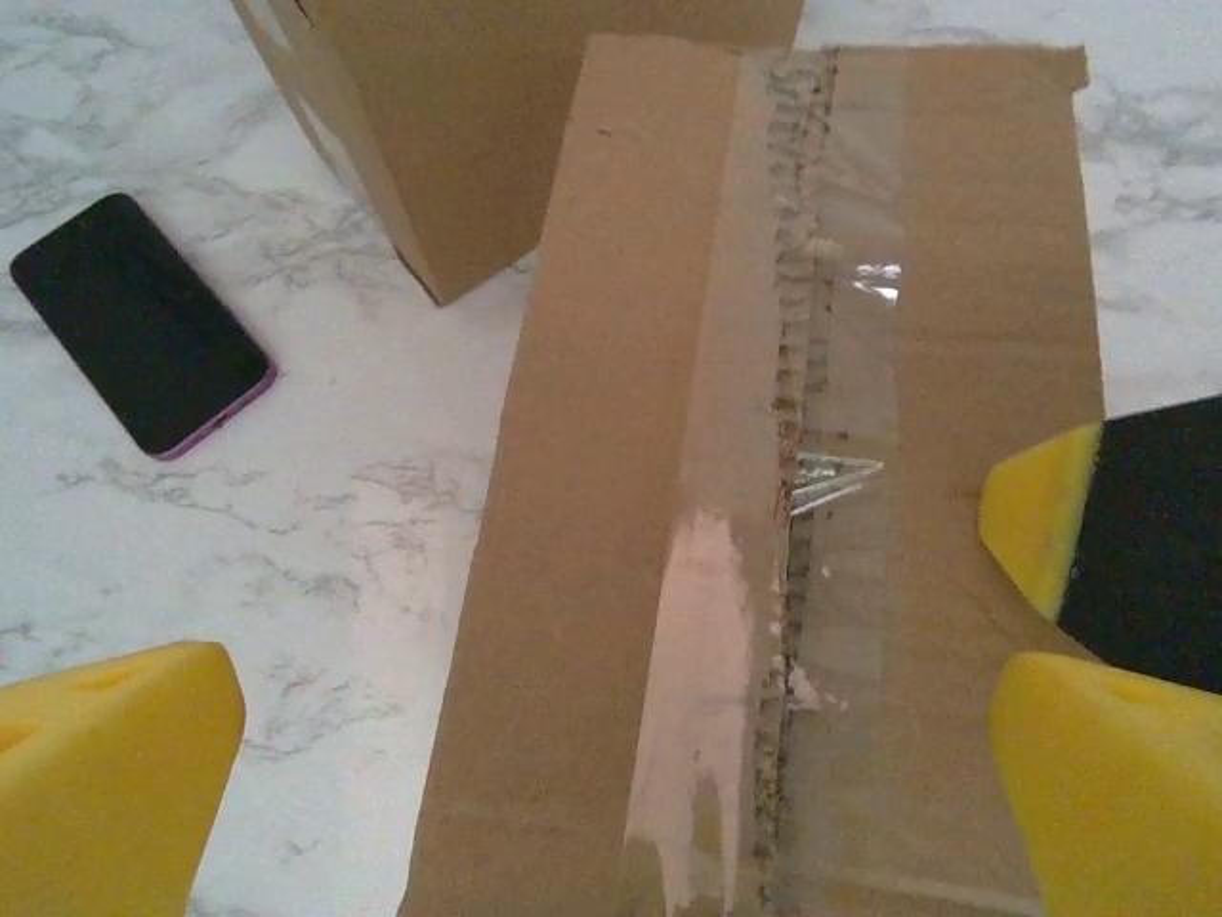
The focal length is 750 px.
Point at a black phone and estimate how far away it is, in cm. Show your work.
Position in the image: (144, 325)
Opposite edges: (81, 369), (200, 278)
Size in pixels = √((200 − 81)² + (369 − 278)²) = 150 px
Physical size ≈ 7.0 cm
Distance from the camera = focal length × physical size / size in pixels = 750 × 7.0 / 150 = 35.0 cm
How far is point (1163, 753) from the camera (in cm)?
6.7
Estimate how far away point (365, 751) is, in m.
0.30
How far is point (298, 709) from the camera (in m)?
0.31
